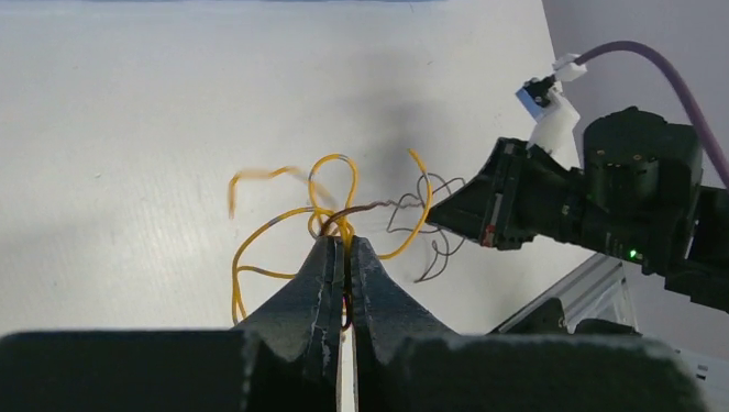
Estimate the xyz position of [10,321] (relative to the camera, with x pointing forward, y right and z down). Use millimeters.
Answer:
(325, -249, 81)

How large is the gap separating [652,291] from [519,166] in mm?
567

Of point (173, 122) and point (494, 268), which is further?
point (494, 268)

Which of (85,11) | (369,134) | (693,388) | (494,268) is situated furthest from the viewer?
(494,268)

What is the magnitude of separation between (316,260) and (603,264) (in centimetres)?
80.4

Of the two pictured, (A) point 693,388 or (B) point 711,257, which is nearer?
(A) point 693,388

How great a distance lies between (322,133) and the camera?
485 mm

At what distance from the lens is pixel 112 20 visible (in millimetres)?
373

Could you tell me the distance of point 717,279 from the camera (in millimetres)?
314

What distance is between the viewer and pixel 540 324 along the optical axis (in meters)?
0.674

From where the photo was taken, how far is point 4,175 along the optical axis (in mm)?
327

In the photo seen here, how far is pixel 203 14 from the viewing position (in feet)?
1.372

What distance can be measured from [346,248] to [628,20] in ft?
2.441

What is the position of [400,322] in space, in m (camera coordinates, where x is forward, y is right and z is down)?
(0.079, 0.006, 0.019)

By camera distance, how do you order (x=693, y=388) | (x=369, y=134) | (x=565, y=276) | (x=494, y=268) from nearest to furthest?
(x=693, y=388) → (x=369, y=134) → (x=494, y=268) → (x=565, y=276)

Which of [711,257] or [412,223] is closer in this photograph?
[711,257]

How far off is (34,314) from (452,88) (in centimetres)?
49.7

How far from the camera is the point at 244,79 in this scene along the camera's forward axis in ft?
1.437

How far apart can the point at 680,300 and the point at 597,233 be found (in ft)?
1.801

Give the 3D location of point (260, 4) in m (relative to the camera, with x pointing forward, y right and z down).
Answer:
(0.452, -0.102, -0.197)

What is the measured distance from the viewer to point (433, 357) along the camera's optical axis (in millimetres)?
31

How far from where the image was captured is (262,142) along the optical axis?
1.458 feet

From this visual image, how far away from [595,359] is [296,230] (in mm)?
438
